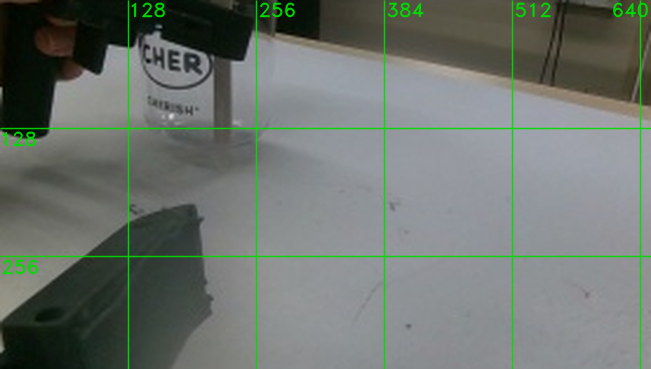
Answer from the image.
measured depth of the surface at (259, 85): 29.6 centimeters
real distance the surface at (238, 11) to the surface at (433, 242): 14.9 centimeters
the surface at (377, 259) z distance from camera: 22.6 centimeters
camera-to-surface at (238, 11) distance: 26.0 centimeters
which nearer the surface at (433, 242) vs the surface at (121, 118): the surface at (433, 242)
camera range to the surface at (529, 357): 17.1 centimeters
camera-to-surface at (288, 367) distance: 17.5 centimeters
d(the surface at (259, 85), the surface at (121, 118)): 13.8 centimeters
